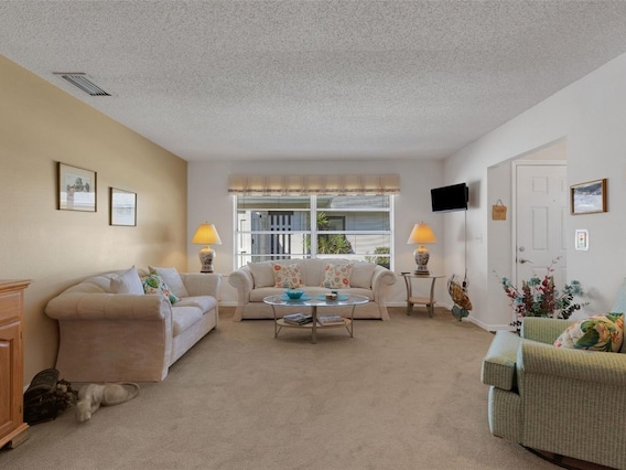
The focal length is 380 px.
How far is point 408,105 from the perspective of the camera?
3.81m

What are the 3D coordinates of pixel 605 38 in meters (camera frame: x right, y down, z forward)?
(1.93, -1.30, 2.53)

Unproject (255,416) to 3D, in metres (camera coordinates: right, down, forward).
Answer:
(-0.39, 1.21, 2.55)

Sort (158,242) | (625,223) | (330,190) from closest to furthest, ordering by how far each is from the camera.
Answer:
1. (625,223)
2. (158,242)
3. (330,190)

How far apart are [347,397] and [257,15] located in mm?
2627

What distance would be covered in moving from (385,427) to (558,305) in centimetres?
196

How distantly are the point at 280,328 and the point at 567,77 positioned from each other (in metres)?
3.92

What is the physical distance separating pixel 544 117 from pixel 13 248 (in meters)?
4.69

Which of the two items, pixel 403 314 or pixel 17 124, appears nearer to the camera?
pixel 17 124

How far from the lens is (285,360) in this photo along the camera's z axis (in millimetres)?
3693

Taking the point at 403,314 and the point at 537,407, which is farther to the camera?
the point at 403,314

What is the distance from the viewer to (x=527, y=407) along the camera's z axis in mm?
2043

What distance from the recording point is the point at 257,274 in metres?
5.79

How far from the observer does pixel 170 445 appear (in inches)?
87.1

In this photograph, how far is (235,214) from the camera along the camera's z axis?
667 centimetres

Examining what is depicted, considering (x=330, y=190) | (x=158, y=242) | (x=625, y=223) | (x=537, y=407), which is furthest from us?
(x=330, y=190)

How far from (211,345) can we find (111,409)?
153 centimetres

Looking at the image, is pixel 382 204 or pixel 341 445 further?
pixel 382 204

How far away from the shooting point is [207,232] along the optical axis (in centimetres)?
601

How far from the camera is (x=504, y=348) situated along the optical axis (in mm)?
2445

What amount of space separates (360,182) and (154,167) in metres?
3.22

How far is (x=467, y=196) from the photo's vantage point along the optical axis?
5351 mm

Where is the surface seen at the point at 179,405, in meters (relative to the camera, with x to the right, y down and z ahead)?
(-0.95, 1.21, 2.72)
